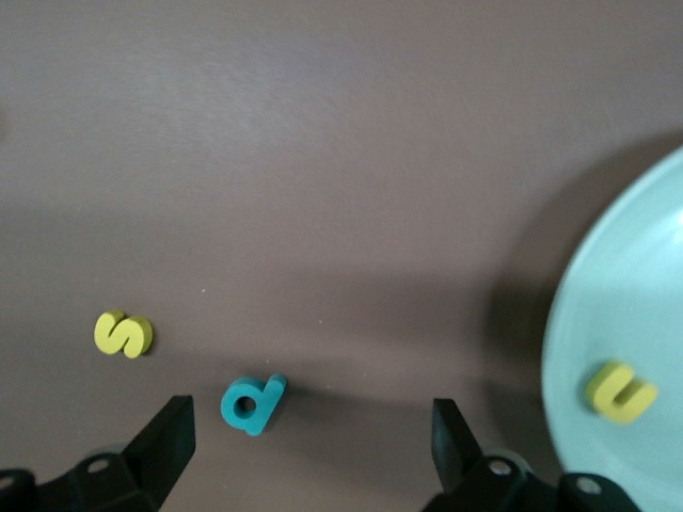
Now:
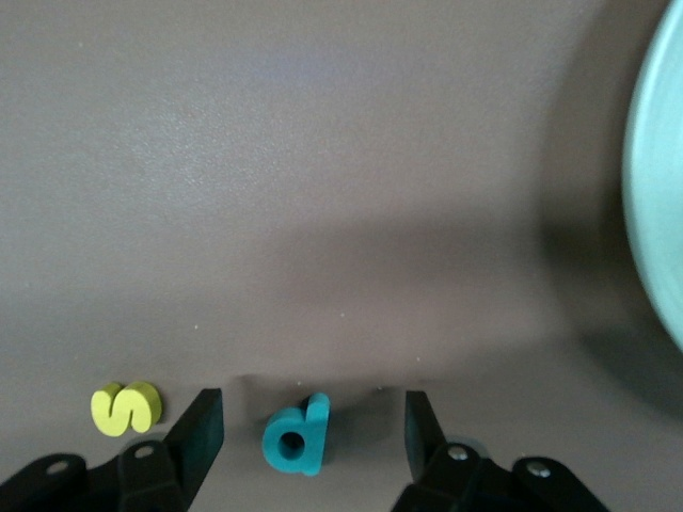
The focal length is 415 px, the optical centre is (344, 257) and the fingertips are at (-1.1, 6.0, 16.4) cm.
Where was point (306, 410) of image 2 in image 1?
[266, 384]
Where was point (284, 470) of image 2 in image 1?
[232, 425]
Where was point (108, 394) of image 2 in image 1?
[113, 318]
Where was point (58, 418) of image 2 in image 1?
[63, 324]
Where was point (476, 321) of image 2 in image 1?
[418, 360]
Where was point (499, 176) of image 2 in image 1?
[473, 261]
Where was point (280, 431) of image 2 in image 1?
[239, 393]
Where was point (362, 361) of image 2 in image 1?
[322, 360]
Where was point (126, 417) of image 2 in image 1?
[122, 341]
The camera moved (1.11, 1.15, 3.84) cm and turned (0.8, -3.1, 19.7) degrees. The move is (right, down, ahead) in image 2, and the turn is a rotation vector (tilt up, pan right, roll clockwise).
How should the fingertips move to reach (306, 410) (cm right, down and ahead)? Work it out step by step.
In image 1: (266, 384)
Lens distortion: small
With the camera's turn undone = (266, 384) rotated by (-0.8, 3.1, -19.7) degrees = (336, 405)
Disparity in x = 336 - 306 = 30 px
Pixels from centre = 336 - 344 = -8 px
Depth = (focal length · move right - pixels from centre · move ahead) / disparity = (415 · 1.11 - (-8) · 3.84) / 30 = (460.65 - (-30.72)) / 30 = 491.37 / 30 = 16.4 cm
Right of the camera = (x - centre x) · depth / focal length = (306 - 344) · 16.4 / 415 = -1.5 cm
Down from the camera = (y - centre y) · depth / focal length = (410 - 257) · 16.4 / 415 = 6.0 cm
From the fingertips = (right, down, depth) - fingertips = (-1.5, 6.0, 16.4) - (-1.1, 6.0, 16.4) = (-0.4, 0.0, 0.0) cm
If I closed now, would that point be between the fingertips? yes
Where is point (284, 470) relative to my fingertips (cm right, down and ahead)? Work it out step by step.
In image 1: (232, 425)
Lens distortion: small
With the camera's turn undone = (232, 425) rotated by (-0.8, 3.1, -19.7) degrees = (318, 454)
Disparity in x = 318 - 284 = 34 px
Pixels from centre = 318 - 344 = -26 px
Depth = (focal length · move right - pixels from centre · move ahead) / disparity = (415 · 1.11 - (-26) · 3.84) / 34 = (460.65 - (-99.84)) / 34 = 560.49 / 34 = 16.5 cm
Right of the camera = (x - centre x) · depth / focal length = (284 - 344) · 16.5 / 415 = -2.4 cm
Down from the camera = (y - centre y) · depth / focal length = (470 - 257) · 16.5 / 415 = 8.5 cm
From the fingertips = (right, down, depth) - fingertips = (-2.4, 8.5, 16.5) - (-1.1, 6.0, 16.4) = (-1.3, 2.5, 0.1) cm
If I closed now, would that point be between the fingertips? no
